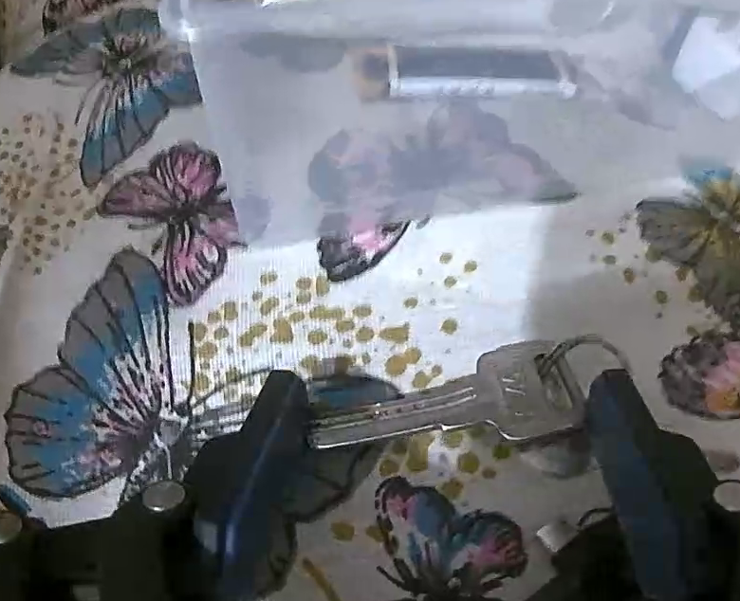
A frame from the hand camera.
> Which has more distance from the camera: the battery at 471,74 or the spot at pixel 603,264?
The spot at pixel 603,264
> Which has more distance from the camera: the spot at pixel 279,453 or the silver key at 442,406?
The silver key at 442,406
> Which has more distance from the camera: the spot at pixel 180,345 or the butterfly cloth at 452,581?
The spot at pixel 180,345
> Which has more distance from the camera: the spot at pixel 119,491 or the spot at pixel 398,177?
The spot at pixel 398,177
